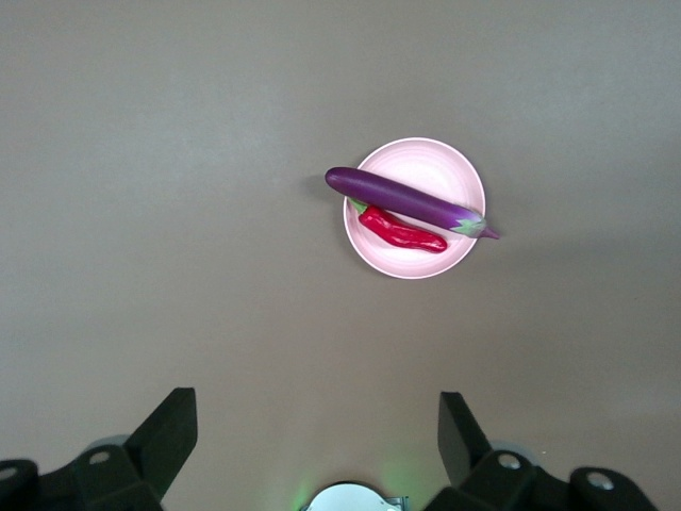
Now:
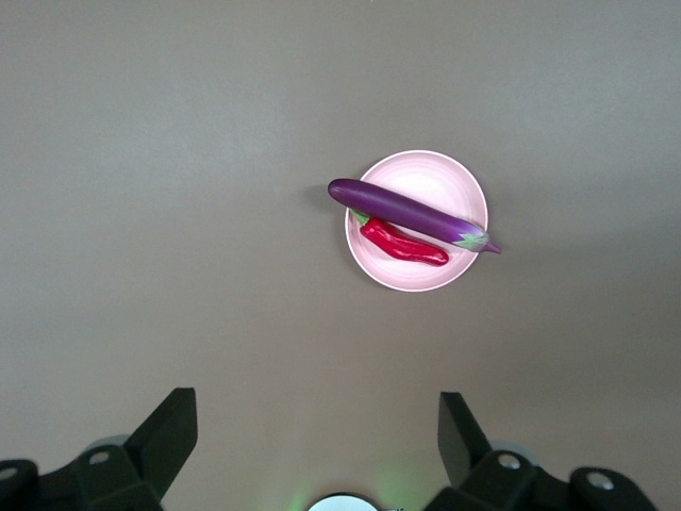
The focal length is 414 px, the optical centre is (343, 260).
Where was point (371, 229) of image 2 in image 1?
[369, 217]
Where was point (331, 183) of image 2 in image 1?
[328, 172]
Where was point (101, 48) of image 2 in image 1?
[101, 45]
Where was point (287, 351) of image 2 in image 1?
[289, 341]
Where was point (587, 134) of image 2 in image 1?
[584, 118]
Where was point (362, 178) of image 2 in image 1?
[359, 166]
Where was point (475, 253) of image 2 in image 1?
[473, 239]
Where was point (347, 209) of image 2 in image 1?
[345, 197]
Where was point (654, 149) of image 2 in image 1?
[653, 131]
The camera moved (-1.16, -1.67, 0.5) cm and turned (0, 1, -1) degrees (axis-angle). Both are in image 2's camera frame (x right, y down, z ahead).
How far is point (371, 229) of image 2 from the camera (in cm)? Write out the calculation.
Match in image 1: (369, 217)
Lens distortion: small
Corrected for the turn = (369, 217) rotated by (0, -1, 1) degrees = (362, 217)
Parallax in y = 217 - 229 = -12 px
Pixels from centre = 217 - 260 = -43 px
Depth = (focal length * move down - pixels from centre * move ahead) / parallax = (414 * (-1.67) - (-43) * 0.5) / (-12) = (-691.38 - (-21.5)) / (-12) = -669.88 / (-12) = 55.8 cm
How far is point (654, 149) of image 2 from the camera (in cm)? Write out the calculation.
Match in image 1: (653, 131)
Lens distortion: small
Corrected for the turn = (653, 131) rotated by (0, -1, 1) degrees = (644, 138)
Parallax in y = 138 - 149 = -11 px
Pixels from centre = 138 - 260 = -122 px
Depth = (focal length * move down - pixels from centre * move ahead) / parallax = (414 * (-1.67) - (-122) * 0.5) / (-11) = (-691.38 - (-61)) / (-11) = -630.38 / (-11) = 57.3 cm
